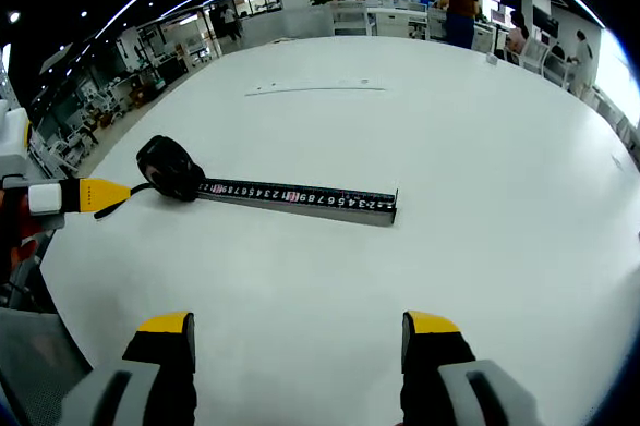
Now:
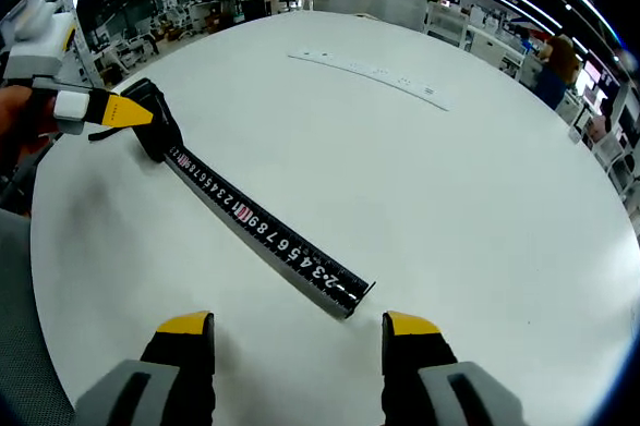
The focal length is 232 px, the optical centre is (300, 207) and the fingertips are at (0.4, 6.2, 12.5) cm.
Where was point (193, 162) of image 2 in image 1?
[229, 185]
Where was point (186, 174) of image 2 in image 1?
[229, 195]
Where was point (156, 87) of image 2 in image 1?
[172, 140]
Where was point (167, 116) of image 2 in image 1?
[189, 161]
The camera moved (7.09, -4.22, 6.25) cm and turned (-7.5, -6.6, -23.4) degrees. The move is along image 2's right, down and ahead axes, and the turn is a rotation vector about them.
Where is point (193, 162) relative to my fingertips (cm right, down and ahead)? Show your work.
Match in image 1: (229, 185)
Lens distortion: too large to triangulate
Depth by eye ≈ 20.3 cm
Right of the camera ≈ -10.3 cm
Down from the camera ≈ -4.3 cm
Offset = (right, down, depth) - fingertips = (-10.3, -4.3, 20.3) - (0.4, 6.2, 12.5) = (-10.7, -10.5, 7.8) cm
Between the fingers? no
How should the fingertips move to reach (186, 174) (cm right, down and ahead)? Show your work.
Match in image 1: (229, 195)
Lens distortion: too large to triangulate
Depth by eye ≈ 20.0 cm
Right of the camera ≈ -10.8 cm
Down from the camera ≈ -3.1 cm
Offset = (right, down, depth) - fingertips = (-10.8, -3.1, 20.0) - (0.4, 6.2, 12.5) = (-11.2, -9.3, 7.5) cm
Between the fingers? no
